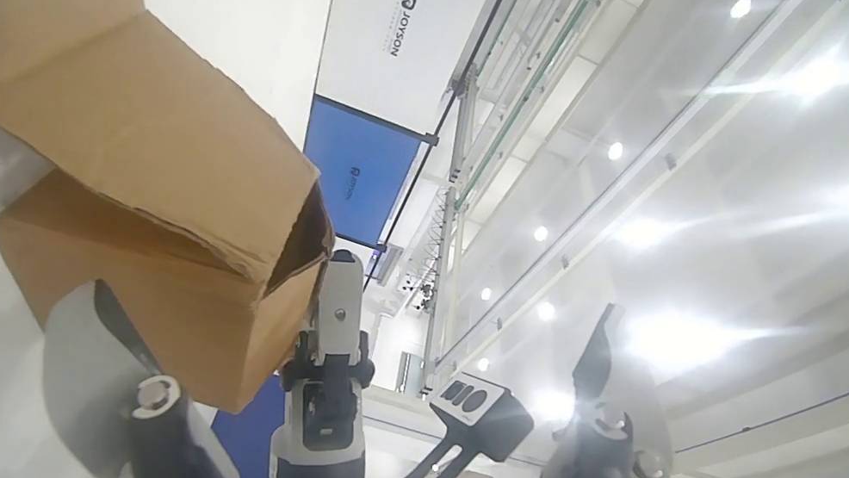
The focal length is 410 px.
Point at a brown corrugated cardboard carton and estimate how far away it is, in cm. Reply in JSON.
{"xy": [178, 193], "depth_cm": 11.8}
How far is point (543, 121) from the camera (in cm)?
571.8
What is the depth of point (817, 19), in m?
2.829
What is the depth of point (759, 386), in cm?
401.6
